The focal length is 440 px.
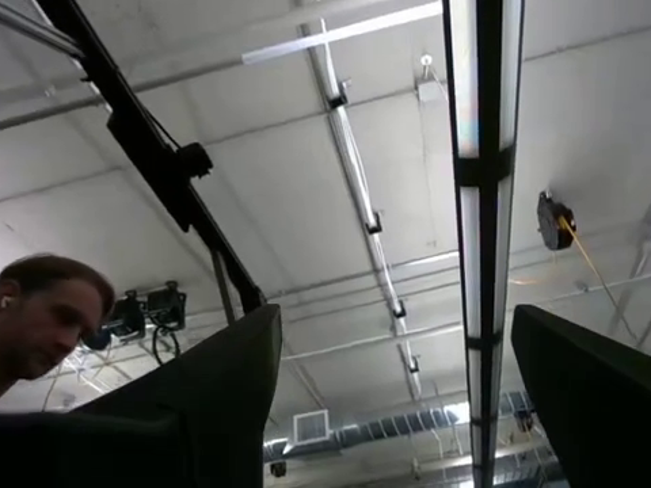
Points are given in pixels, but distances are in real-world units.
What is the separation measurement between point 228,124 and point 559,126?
5.631ft

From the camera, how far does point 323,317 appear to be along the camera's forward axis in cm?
332.8

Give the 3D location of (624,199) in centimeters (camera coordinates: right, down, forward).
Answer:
(188.4, -27.8, 263.9)

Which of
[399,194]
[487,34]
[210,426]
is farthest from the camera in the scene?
[399,194]

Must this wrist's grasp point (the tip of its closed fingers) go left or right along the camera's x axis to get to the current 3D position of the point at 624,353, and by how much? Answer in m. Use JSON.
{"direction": "right", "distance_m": 0.035}

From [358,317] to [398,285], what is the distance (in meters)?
0.447

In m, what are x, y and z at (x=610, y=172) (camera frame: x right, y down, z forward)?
(1.685, -0.421, 2.479)

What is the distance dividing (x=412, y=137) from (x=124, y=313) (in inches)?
85.44

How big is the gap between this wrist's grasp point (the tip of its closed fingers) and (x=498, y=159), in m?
1.419

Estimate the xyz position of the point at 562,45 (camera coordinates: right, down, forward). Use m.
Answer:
(1.085, -0.911, 1.939)

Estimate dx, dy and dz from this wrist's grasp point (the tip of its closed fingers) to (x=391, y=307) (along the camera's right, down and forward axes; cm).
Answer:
(47.3, 44.8, 312.5)

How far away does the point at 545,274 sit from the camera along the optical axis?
3.084m

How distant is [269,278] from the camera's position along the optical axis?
3.010 meters

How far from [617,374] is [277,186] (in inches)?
96.28

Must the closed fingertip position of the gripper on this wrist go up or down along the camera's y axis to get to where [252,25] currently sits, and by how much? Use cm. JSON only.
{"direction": "up", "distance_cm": 92.5}

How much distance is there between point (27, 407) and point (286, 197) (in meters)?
3.121

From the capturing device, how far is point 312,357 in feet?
12.085

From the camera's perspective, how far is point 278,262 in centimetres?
290.6

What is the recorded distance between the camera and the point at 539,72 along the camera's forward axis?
204.3cm

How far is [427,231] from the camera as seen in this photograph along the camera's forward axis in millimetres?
2723

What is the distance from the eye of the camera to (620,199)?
2.637m

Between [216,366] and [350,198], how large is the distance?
2.484m

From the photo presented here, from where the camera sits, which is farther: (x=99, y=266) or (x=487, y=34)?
(x=99, y=266)

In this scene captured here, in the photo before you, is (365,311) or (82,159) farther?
(365,311)

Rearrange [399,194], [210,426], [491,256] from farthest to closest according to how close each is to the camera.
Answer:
[399,194] > [491,256] > [210,426]

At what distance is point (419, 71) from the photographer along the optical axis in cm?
198.4

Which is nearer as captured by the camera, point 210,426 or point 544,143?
point 210,426
